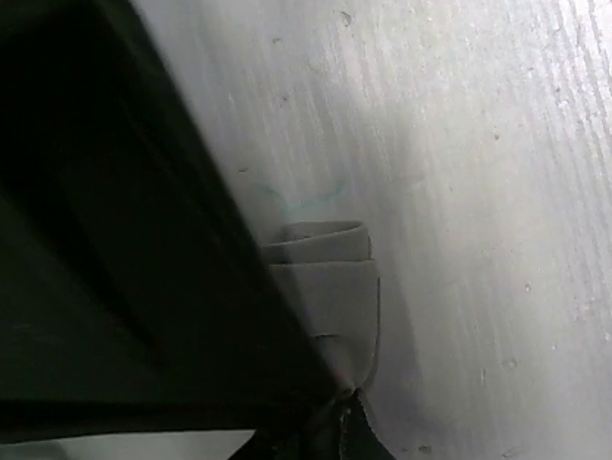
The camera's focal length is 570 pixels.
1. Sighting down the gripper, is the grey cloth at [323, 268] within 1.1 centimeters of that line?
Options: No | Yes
No
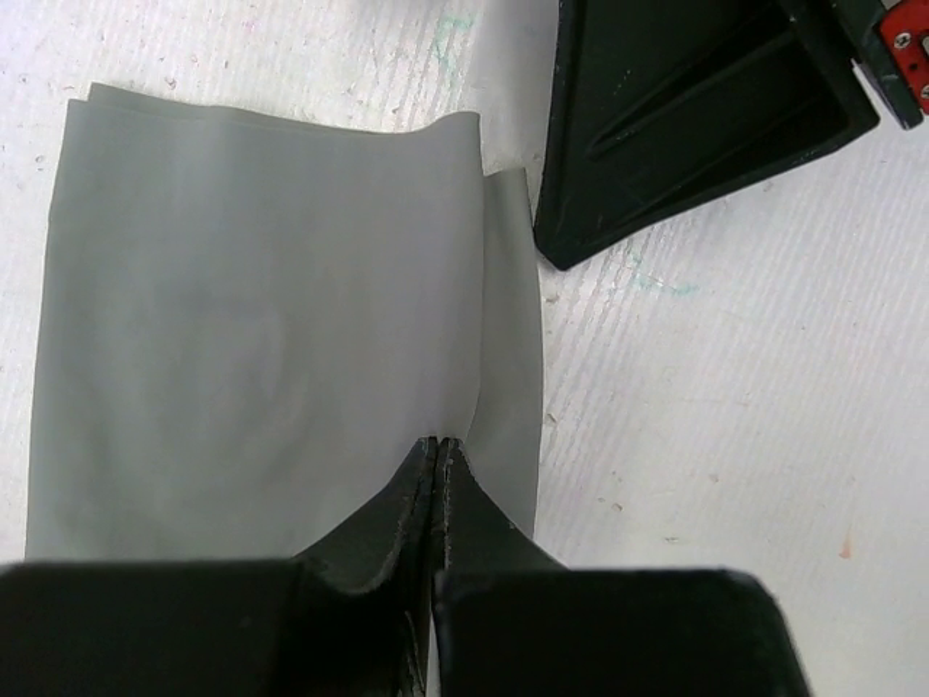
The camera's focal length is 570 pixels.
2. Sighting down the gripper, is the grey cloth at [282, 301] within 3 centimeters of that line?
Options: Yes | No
No
